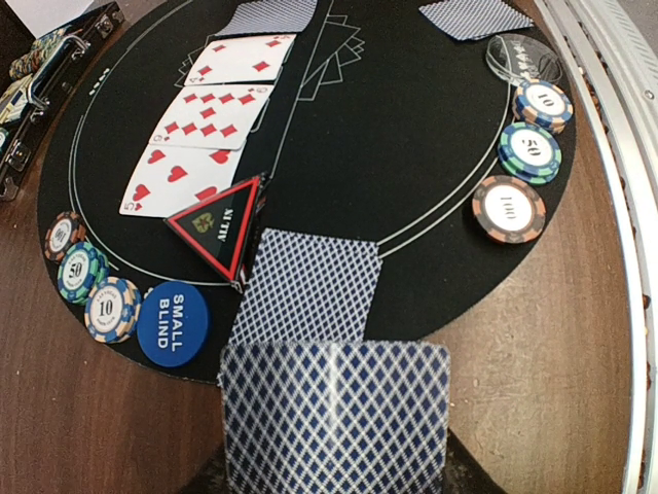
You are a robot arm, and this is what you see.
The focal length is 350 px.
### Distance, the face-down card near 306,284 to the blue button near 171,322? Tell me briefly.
About 78 millimeters.

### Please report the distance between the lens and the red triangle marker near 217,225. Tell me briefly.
It's 180 millimeters away.

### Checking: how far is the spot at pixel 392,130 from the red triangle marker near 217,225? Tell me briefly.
That's roughly 117 millimeters.

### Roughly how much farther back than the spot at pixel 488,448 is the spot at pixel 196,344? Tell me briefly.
Roughly 29 millimeters.

